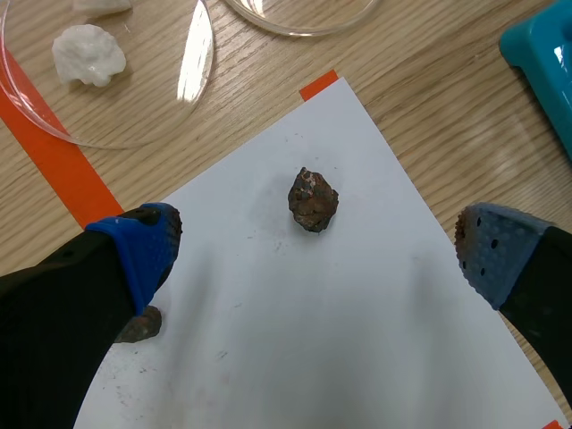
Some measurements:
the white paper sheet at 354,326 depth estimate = 16.6 centimeters
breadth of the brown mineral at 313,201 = 2.1 centimeters
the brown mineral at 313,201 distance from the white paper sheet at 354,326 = 6.6 centimeters
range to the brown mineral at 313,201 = 14.2 centimeters
